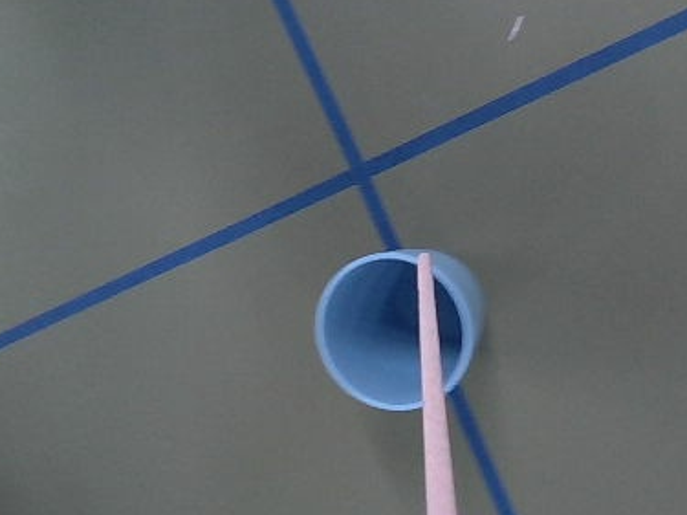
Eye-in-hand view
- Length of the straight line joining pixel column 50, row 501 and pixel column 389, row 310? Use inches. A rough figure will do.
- Around 12 in, point to point.
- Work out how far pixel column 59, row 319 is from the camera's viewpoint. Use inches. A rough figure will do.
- 24 in or so.
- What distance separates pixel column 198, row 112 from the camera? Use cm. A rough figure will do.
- Looks like 55 cm.
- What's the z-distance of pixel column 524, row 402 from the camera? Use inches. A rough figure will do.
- It's about 20 in away.
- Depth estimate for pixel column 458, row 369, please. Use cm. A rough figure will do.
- Approximately 41 cm.
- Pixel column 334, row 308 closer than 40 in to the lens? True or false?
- true
